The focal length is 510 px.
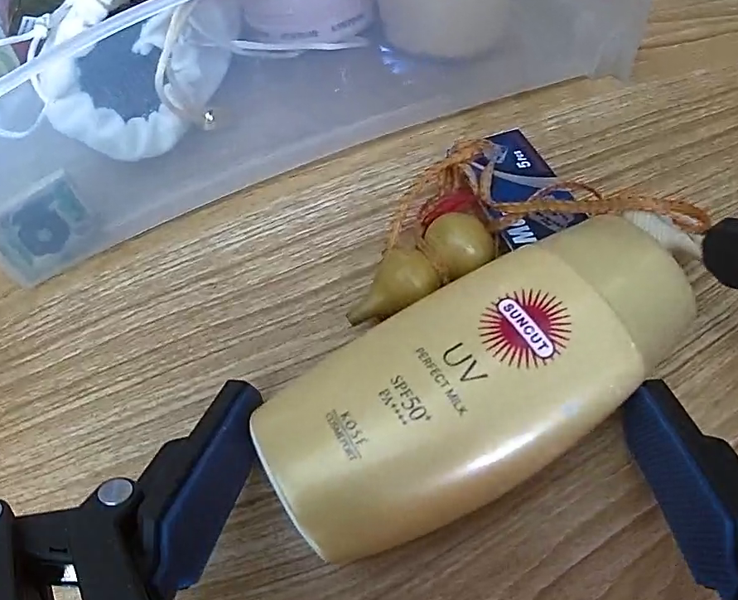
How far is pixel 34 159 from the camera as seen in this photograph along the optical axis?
0.116 metres

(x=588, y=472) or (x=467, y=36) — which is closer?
(x=588, y=472)

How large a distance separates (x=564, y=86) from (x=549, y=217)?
7.6 cm

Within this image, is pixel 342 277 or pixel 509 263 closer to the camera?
pixel 509 263

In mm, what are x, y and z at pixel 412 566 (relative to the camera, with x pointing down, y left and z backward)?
(60, -8, -103)

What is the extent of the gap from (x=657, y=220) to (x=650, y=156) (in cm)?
4.5

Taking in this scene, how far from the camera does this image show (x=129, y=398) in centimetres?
13.2

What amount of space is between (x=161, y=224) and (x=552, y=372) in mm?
130

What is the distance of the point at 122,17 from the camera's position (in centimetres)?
9.6

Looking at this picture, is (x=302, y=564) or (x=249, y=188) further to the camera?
(x=249, y=188)

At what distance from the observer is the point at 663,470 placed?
0.084m

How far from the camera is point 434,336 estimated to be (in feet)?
0.338

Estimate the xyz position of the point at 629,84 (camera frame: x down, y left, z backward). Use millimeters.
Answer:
(-86, -103, -172)

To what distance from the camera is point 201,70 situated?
0.118 m

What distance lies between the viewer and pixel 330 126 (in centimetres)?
15.5

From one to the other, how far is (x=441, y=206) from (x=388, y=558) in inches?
3.56

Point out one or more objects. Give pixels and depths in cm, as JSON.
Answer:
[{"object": "sunscreen bottle", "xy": [479, 386], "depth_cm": 9.5}, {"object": "desk", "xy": [114, 343], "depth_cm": 14.1}]

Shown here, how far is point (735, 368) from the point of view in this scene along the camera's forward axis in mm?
112
